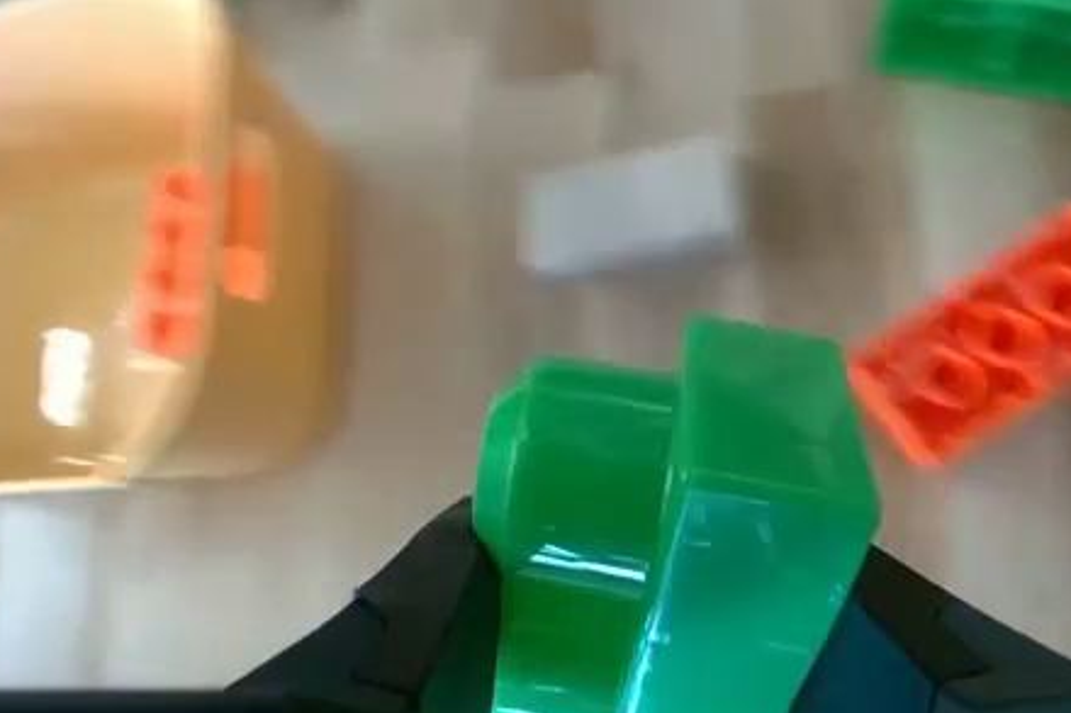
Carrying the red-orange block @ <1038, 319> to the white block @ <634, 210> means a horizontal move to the left in the frame.
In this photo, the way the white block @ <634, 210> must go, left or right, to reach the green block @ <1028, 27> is right.
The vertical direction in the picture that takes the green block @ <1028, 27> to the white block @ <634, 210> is down.
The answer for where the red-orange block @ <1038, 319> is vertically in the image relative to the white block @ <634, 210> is down.
